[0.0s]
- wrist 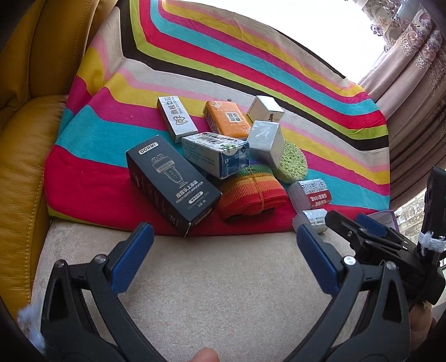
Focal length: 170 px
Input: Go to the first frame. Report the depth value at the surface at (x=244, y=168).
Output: Looks like 17.3 cm.
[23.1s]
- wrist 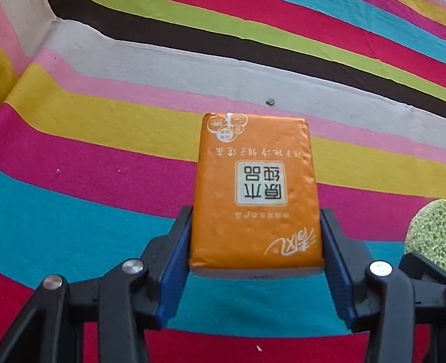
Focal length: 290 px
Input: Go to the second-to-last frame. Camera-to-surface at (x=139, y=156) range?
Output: 13.0 cm.
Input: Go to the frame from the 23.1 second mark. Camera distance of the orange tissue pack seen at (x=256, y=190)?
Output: The orange tissue pack seen at (x=256, y=190) sits about 11.1 cm away.
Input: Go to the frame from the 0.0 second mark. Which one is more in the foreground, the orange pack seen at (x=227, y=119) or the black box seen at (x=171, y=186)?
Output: It's the black box.
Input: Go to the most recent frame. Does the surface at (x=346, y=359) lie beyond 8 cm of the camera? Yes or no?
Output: Yes.
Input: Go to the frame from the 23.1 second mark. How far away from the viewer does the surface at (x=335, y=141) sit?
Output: Looks like 22.2 cm.
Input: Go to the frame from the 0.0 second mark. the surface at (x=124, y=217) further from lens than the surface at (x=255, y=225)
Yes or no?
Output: No.
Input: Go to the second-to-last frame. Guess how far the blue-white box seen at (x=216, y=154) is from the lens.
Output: It's about 13.8 cm away.
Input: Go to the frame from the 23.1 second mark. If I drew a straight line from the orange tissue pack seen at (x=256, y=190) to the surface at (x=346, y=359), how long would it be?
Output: I get 11.8 cm.
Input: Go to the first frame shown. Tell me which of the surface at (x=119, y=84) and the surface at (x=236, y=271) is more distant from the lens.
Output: The surface at (x=119, y=84), by depth.
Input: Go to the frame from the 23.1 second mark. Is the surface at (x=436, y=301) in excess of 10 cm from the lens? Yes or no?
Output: No.
